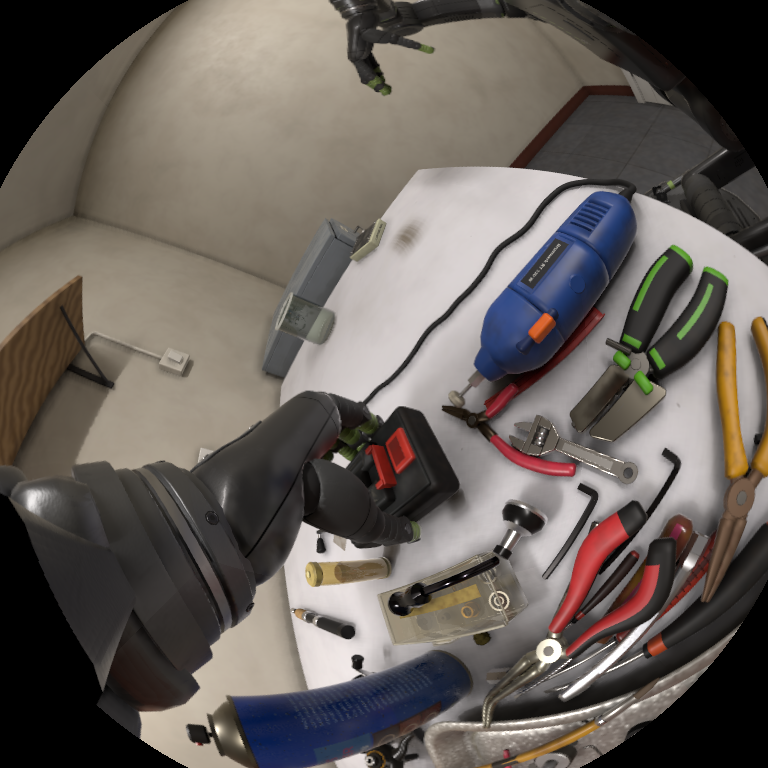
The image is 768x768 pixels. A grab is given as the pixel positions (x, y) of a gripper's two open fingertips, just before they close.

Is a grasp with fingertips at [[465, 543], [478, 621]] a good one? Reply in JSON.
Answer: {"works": true}

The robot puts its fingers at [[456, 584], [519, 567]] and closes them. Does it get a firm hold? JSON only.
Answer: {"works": false, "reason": "finger_hits_object"}

